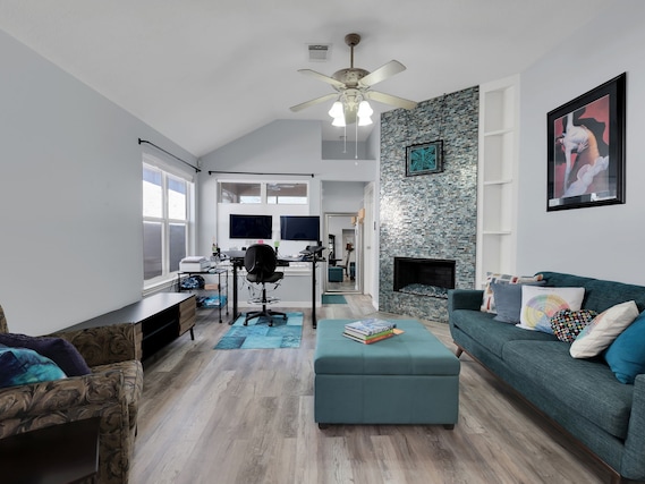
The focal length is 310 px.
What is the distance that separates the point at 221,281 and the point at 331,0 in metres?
4.00

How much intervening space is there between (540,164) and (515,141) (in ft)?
1.85

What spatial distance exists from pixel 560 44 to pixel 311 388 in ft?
12.2

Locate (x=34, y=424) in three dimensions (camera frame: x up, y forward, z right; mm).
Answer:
(-631, 1102, -995)

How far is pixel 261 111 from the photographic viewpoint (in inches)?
179

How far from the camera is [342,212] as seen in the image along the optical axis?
6.40m

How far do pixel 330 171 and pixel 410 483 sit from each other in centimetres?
444

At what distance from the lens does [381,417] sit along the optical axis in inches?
74.7

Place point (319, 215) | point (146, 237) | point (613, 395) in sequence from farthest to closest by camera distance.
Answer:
point (319, 215), point (146, 237), point (613, 395)

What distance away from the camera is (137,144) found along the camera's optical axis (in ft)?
10.9

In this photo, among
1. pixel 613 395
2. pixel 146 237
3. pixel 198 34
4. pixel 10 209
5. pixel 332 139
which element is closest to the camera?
pixel 613 395

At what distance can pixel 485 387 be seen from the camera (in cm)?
248

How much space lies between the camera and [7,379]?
114 centimetres

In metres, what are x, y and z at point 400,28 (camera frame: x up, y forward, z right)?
(1.83, 2.70, 0.67)

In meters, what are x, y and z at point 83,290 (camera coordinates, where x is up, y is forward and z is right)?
(-0.39, 2.55, -1.92)

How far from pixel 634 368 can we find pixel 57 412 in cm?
248

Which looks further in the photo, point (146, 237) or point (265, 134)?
point (265, 134)

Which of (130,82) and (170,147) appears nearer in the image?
(130,82)

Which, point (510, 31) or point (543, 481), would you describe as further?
point (510, 31)

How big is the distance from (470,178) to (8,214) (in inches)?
170

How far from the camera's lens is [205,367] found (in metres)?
2.81

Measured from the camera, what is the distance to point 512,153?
3.60m

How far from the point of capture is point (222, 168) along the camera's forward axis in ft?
17.0
